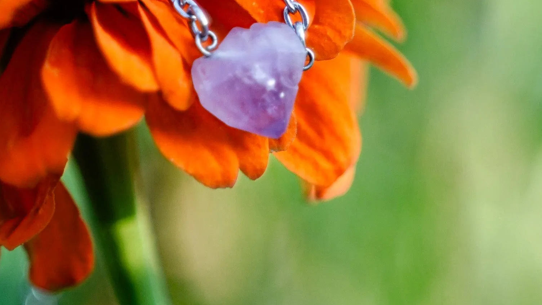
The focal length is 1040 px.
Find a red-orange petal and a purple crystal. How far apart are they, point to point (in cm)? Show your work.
Red-orange petal: at (25, 117), depth ≈ 11.9 cm
Purple crystal: at (253, 78), depth ≈ 11.8 cm
Gap across the image ≈ 2.6 cm
Depth gap = 11.9 - 11.8 = 0.1 cm
Straight-line distance = √(gap across the image² + depth gap²) = √(2.6² + 0.1²) = 2.6 cm
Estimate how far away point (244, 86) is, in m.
0.116
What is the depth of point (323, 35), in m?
0.126
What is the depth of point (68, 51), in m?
0.120
